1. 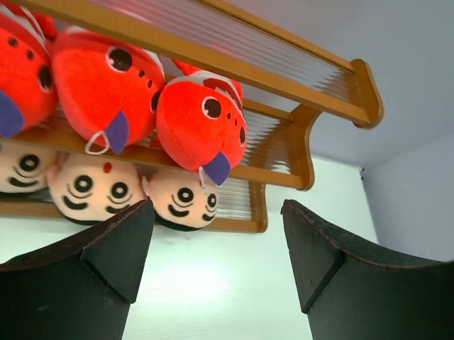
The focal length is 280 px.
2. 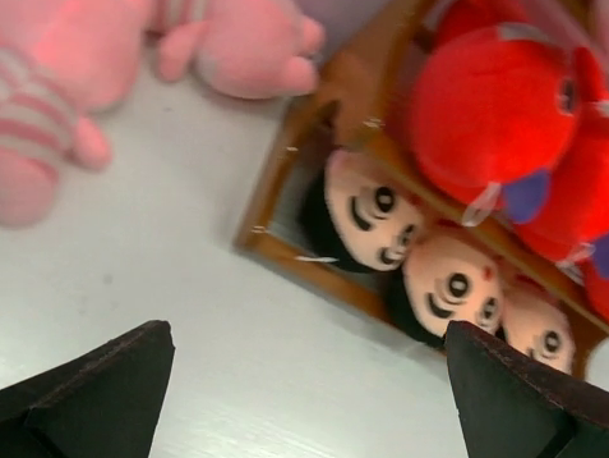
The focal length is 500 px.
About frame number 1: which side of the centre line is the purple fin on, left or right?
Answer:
Left
